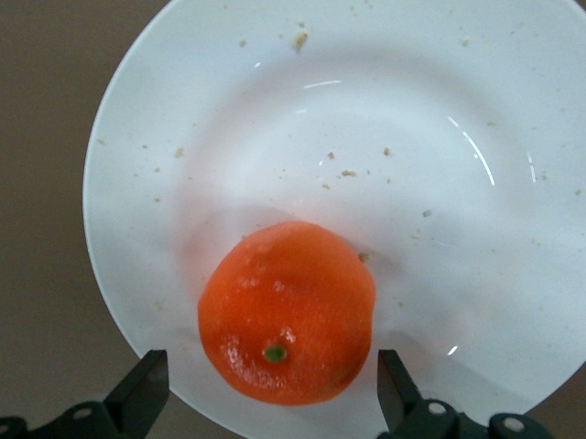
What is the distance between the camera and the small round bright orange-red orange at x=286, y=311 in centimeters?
12.6 centimeters
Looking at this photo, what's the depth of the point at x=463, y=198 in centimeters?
15.8 centimeters
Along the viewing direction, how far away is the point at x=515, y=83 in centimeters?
13.2 centimeters
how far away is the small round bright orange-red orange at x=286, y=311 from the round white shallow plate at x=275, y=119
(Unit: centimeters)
8.1 centimeters
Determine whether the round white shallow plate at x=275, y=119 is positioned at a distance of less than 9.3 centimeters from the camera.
No
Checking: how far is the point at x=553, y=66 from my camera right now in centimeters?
12.5 centimeters
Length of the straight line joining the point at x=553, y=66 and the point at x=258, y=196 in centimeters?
12.4 centimeters
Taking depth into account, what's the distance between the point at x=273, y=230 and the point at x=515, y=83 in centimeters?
10.9 centimeters
